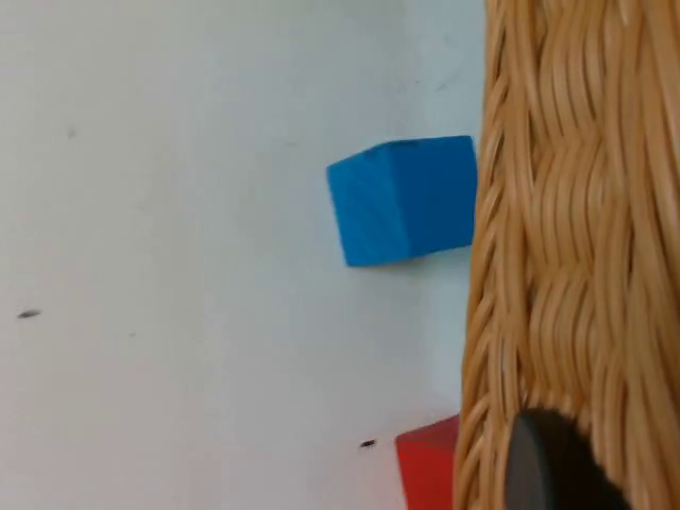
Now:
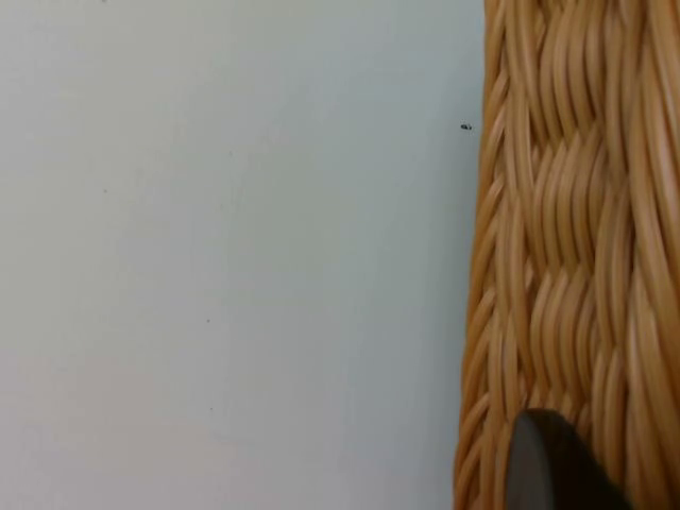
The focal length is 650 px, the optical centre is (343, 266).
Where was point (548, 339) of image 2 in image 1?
moved
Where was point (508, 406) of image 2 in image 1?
moved
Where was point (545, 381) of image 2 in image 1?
moved
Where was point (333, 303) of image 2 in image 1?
out of view
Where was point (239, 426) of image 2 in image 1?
out of view
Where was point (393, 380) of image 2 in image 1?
out of view
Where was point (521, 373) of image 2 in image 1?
moved
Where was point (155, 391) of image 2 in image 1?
out of view
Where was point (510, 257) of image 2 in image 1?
moved
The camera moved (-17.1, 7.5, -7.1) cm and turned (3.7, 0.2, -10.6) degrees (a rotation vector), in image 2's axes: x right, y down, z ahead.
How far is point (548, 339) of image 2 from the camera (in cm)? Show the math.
Match in image 1: it moved, so can't triangulate
Estimated depth ~ 12.7 cm
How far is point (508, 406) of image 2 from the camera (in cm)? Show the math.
Match in image 1: it moved, so can't triangulate
Estimated depth ~ 13.5 cm
